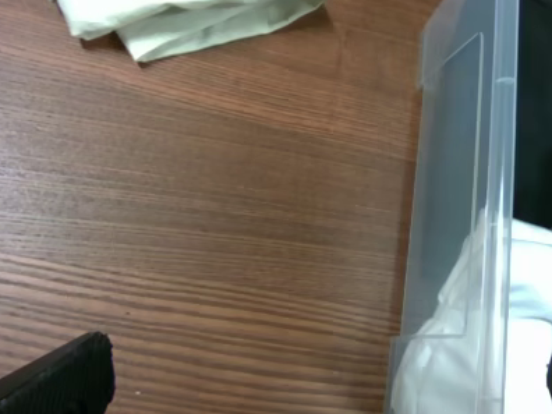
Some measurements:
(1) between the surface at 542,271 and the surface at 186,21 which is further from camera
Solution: the surface at 186,21
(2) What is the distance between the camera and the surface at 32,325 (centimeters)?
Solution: 28.6 centimetres
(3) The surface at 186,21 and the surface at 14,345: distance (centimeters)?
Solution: 22.9 centimetres
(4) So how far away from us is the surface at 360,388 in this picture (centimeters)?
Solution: 31.4 centimetres
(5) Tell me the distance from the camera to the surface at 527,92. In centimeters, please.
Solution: 31.2 centimetres
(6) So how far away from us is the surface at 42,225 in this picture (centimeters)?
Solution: 29.7 centimetres
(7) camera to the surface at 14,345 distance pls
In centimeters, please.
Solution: 28.2 centimetres
